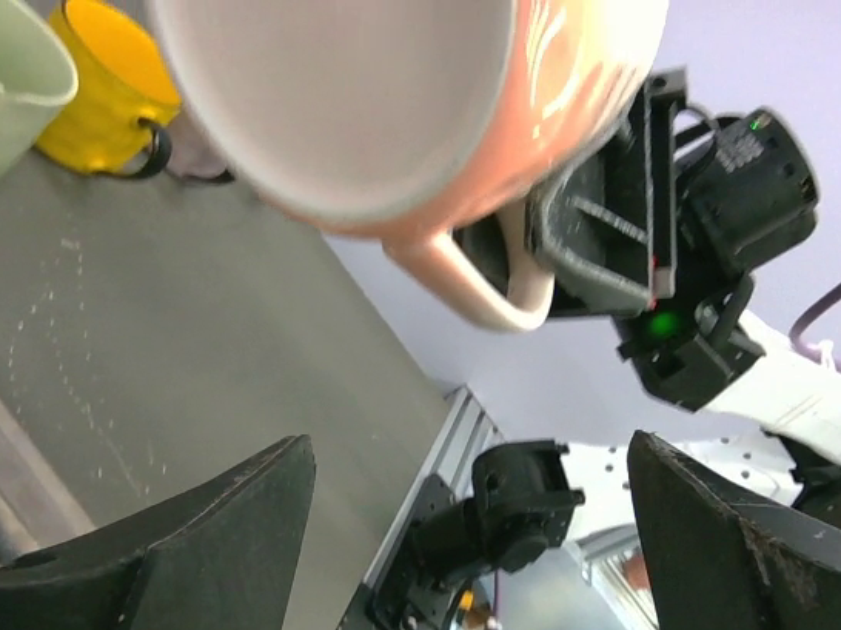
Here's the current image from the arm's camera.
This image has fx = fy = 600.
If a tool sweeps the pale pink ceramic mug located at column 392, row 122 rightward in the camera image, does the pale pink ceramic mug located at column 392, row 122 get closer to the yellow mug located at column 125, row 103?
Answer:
no
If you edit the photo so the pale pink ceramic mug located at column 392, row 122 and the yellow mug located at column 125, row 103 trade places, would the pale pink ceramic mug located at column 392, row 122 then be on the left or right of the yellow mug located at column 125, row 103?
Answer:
left
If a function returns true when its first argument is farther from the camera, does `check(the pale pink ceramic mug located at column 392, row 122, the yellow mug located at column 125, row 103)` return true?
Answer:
no
